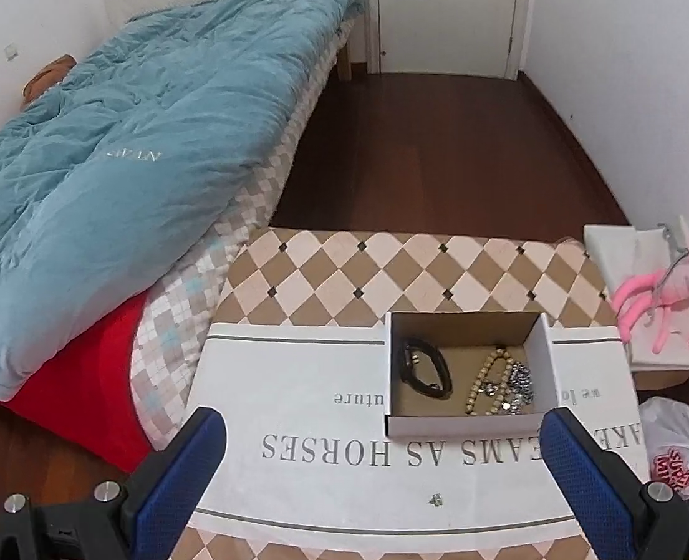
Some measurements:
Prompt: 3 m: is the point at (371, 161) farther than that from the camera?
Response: No

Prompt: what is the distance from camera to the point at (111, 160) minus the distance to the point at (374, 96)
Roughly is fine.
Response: -1.4 m

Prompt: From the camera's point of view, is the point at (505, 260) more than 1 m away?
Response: No

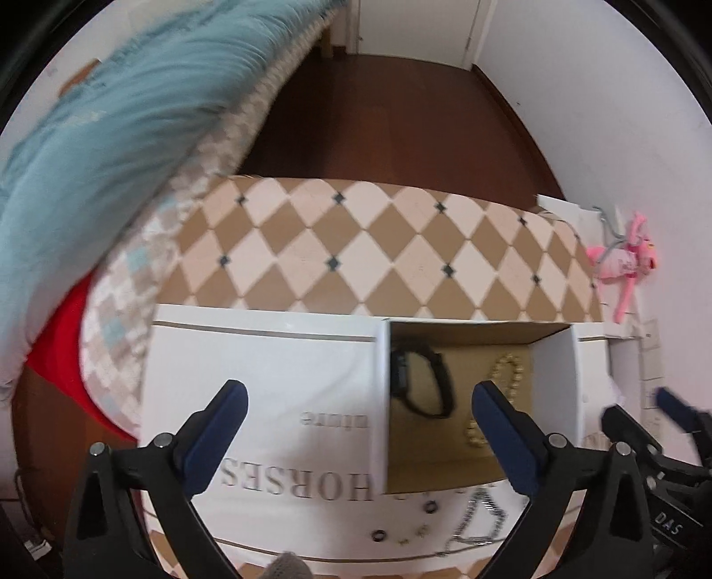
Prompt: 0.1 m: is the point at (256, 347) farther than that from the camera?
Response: Yes

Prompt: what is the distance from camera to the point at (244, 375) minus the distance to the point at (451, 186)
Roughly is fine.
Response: -0.7 m

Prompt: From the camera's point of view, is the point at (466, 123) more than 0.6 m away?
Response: Yes

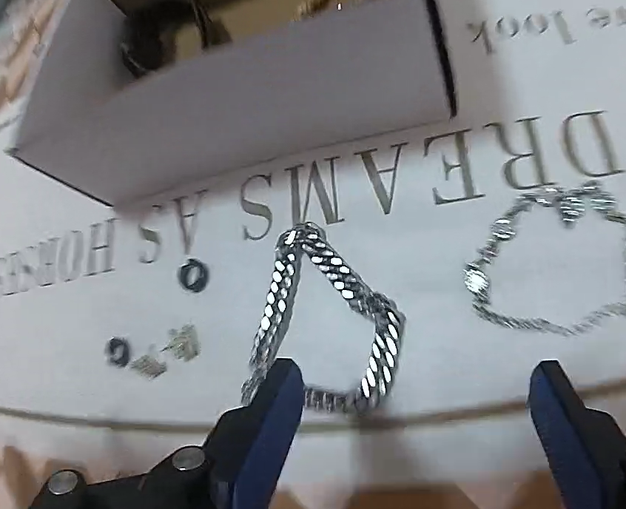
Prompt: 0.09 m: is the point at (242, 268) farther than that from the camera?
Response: Yes

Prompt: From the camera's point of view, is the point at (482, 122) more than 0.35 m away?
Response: No

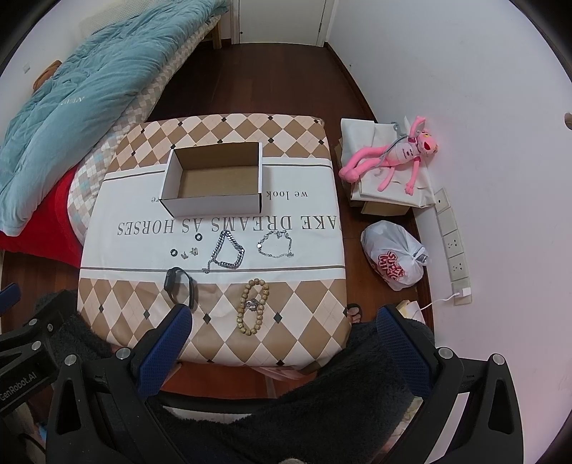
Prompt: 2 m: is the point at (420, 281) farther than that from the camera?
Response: No

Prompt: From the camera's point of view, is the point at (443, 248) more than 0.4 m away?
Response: Yes

